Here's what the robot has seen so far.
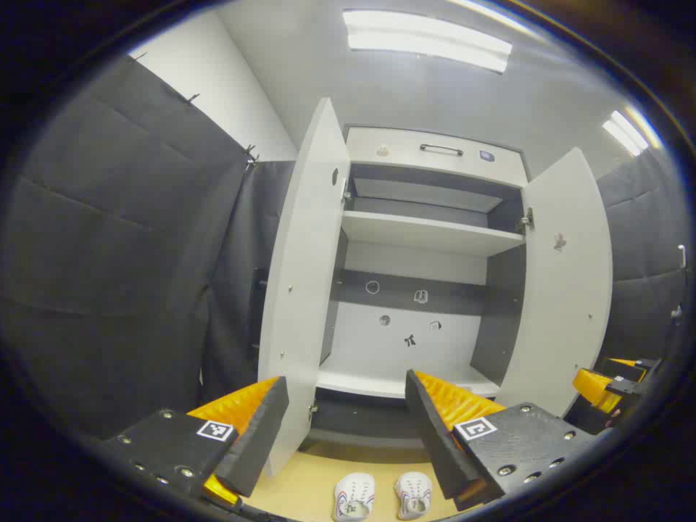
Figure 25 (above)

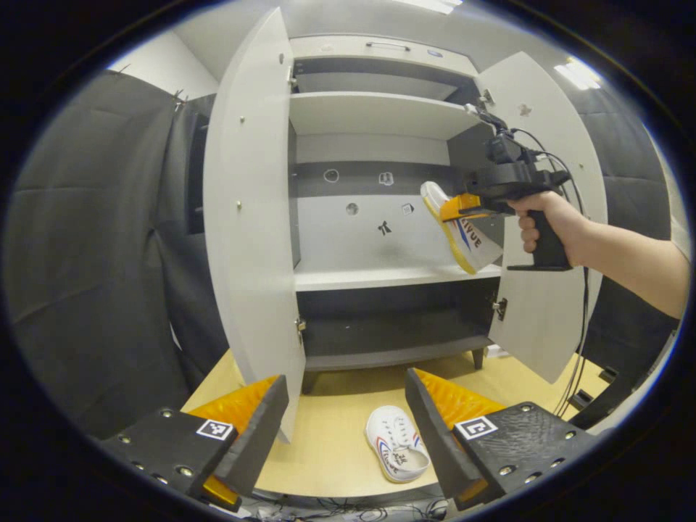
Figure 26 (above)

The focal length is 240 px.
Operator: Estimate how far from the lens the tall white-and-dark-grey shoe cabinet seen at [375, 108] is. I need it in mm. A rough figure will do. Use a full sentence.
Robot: From the lens, the tall white-and-dark-grey shoe cabinet seen at [375, 108] is about 448 mm away.
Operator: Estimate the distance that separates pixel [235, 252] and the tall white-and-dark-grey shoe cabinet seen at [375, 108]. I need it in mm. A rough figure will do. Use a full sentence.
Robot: The vector from pixel [235, 252] to the tall white-and-dark-grey shoe cabinet seen at [375, 108] has a length of 521 mm.
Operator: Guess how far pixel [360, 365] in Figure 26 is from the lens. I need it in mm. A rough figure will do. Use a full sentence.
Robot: The scene depth at pixel [360, 365] in Figure 26 is 431 mm.
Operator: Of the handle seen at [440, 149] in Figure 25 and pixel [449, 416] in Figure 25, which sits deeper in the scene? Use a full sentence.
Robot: Of the handle seen at [440, 149] in Figure 25 and pixel [449, 416] in Figure 25, the one with the larger depth is the handle seen at [440, 149] in Figure 25.
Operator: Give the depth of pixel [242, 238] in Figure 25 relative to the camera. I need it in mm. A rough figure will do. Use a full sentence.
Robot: The range from the camera to pixel [242, 238] in Figure 25 is 1087 mm.
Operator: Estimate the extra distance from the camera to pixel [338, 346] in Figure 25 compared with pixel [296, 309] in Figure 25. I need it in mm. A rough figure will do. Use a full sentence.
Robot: From the viewpoint, pixel [338, 346] in Figure 25 is farther than pixel [296, 309] in Figure 25 by approximately 395 mm.
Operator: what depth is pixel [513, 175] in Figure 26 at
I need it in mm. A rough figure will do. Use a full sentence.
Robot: The distance between the camera and pixel [513, 175] in Figure 26 comes out to 164 mm.
